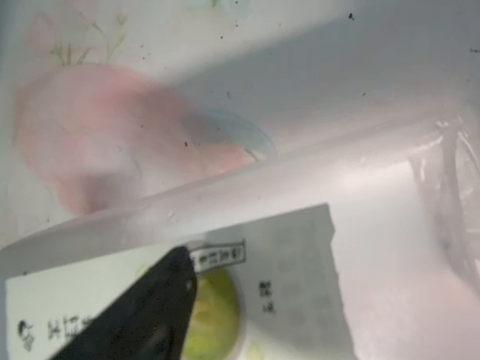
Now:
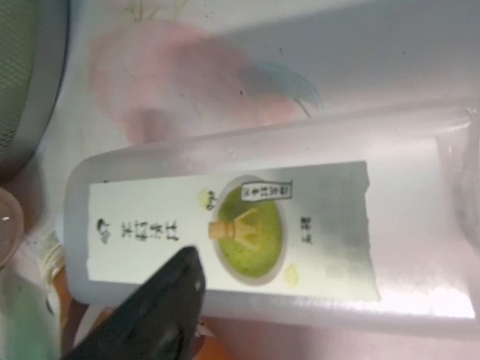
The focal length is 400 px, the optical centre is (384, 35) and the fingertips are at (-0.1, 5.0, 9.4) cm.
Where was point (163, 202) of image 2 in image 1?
[97, 288]
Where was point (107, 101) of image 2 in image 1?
[35, 156]
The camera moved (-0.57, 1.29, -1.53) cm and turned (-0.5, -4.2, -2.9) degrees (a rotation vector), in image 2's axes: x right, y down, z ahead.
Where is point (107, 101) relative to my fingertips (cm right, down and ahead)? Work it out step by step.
Match in image 1: (35, 156)
Lens distortion: small, but non-square pixels can throw off triangulation
Depth by eye ≈ 25.0 cm
Right of the camera ≈ -17.4 cm
Down from the camera ≈ 3.8 cm
Offset = (right, down, depth) - fingertips = (-17.4, 3.8, 25.0) - (-0.1, 5.0, 9.4) = (-17.3, -1.2, 15.6) cm
Between the fingers? no
